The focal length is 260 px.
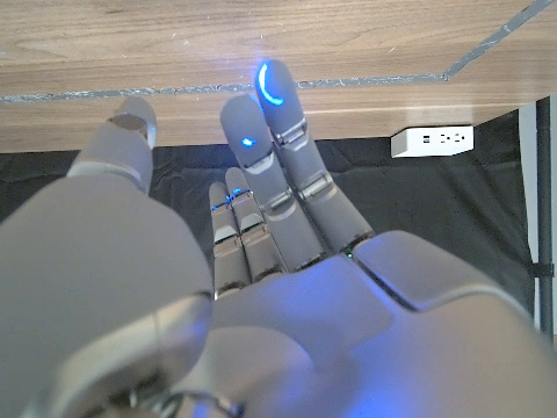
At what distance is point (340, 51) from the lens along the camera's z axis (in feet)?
0.91

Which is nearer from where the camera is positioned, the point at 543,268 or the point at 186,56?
the point at 186,56

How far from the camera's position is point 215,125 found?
470 millimetres

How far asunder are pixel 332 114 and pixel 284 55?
19.7 centimetres

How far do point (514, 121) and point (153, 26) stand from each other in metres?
0.68

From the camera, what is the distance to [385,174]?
2.007 ft

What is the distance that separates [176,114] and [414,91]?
0.36 m

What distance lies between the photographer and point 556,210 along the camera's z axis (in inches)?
22.70

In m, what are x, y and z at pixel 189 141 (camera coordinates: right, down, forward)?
(-0.194, -0.135, 0.554)

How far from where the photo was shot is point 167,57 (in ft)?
0.87

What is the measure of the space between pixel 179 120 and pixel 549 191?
0.70 metres

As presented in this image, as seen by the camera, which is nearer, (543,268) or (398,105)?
(398,105)

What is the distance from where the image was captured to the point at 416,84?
36.4 cm

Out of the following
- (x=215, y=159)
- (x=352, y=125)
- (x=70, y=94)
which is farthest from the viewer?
(x=215, y=159)

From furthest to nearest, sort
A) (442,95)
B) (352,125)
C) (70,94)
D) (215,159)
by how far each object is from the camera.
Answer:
(215,159)
(352,125)
(442,95)
(70,94)

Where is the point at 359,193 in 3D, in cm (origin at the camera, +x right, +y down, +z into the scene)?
(18.1, -3.2, 60.6)

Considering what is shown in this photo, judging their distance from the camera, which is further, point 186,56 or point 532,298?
point 532,298

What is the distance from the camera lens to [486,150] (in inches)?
23.12

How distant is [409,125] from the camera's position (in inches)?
21.12

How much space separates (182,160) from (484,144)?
2.166ft

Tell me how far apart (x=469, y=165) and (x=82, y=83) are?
72.1 cm

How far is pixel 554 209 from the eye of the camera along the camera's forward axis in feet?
1.88

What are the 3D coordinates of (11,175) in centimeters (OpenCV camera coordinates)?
(-62.9, -7.1, 57.3)
